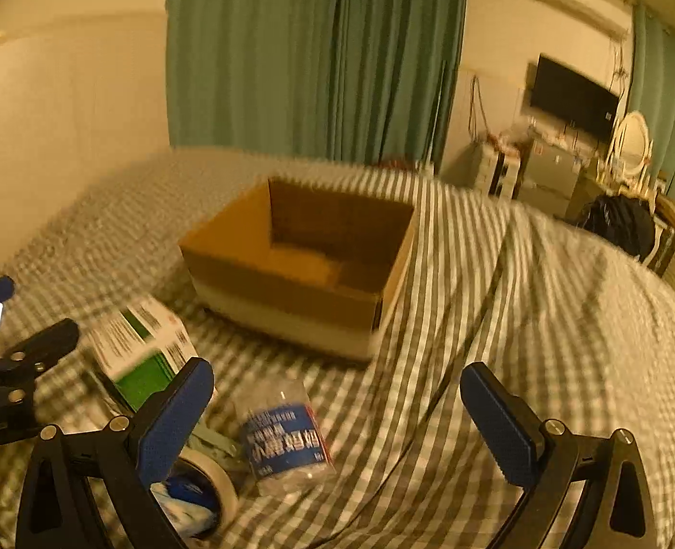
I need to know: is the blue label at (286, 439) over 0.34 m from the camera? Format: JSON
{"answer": false}

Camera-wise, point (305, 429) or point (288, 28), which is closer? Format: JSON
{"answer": "point (305, 429)"}

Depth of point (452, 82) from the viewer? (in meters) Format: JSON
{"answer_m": 1.733}

